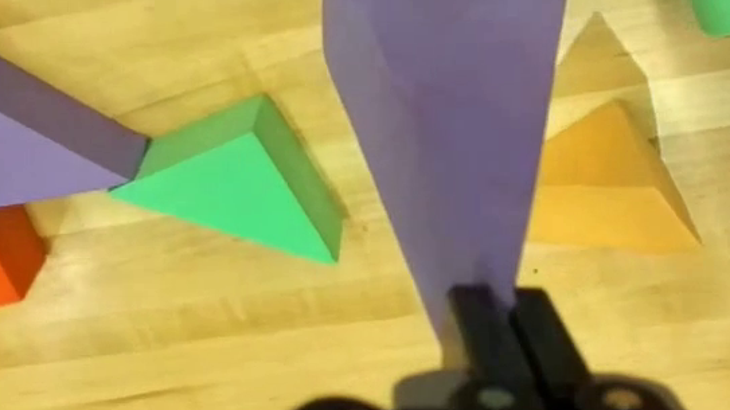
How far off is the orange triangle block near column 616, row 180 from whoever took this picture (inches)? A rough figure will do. 15
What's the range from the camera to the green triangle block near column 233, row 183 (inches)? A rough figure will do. 16
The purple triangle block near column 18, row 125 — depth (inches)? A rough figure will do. 16
